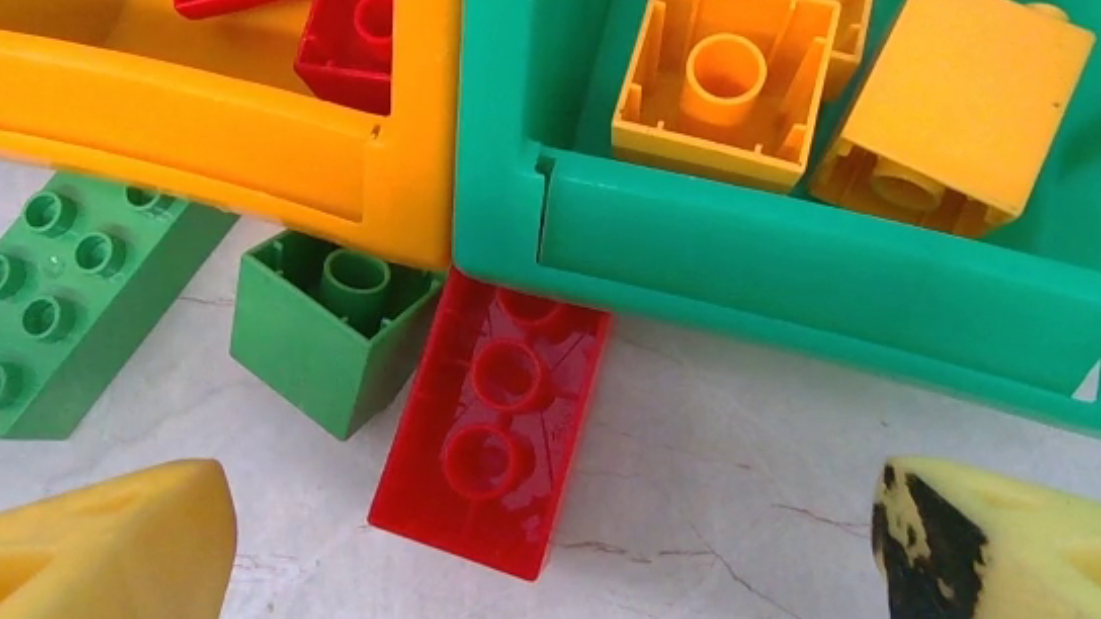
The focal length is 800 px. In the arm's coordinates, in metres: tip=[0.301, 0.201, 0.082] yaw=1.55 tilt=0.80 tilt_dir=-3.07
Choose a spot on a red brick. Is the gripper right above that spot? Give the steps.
Red brick: at (494, 421)
Spot straight below the gripper: (584, 492)
Error right in the picture ≈ -0.015 m
Error up in the picture ≈ 0.012 m
Picture right, in the arm's axes = (cos(yaw), sin(yaw)) = (cos(1.55), sin(1.55)) = (0.021, 1.000)
Picture up, in the arm's axes = (-sin(yaw), cos(yaw)) = (-1.000, 0.021)
Move = error right × picture right + error up × picture up = -0.015 × (0.021, 1.000) + 0.012 × (-1.000, 0.021) = (-0.012, -0.015) m
New position = tip + move = (0.301, 0.201) + (-0.012, -0.015) = (0.289, 0.186) m
Distance to move = √((-0.012)² + (-0.015)²) = 0.019 m
Lined up (within 0.02 m)? 0.019 < 0.02, so yes
